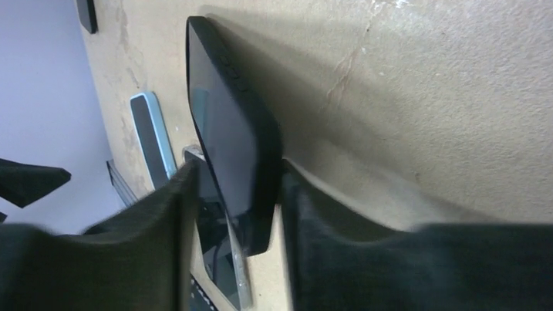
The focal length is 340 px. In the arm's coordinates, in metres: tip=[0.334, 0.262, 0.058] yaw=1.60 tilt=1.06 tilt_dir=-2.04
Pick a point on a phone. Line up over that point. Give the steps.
Phone: pixel (237, 127)
Going straight down, the gripper lands at: (239, 165)
Offset right in the image ≈ -0.005 m
Offset up in the image ≈ 0.016 m
Image right, in the arm's axes = (cos(yaw), sin(yaw)) = (cos(1.60), sin(1.60)) = (-0.029, 1.000)
Image up, in the arm's axes = (-sin(yaw), cos(yaw)) = (-1.000, -0.029)
Move = offset right × image right + offset up × image up = -0.005 × (-0.029, 1.000) + 0.016 × (-1.000, -0.029) = (-0.016, -0.005) m
New position = tip + move = (0.334, 0.262) + (-0.016, -0.005) = (0.318, 0.257) m
Distance to move = √((-0.016)² + (-0.005)²) = 0.017 m
Lined up before the move (within 0.02 m)? 0.017 < 0.02, so yes
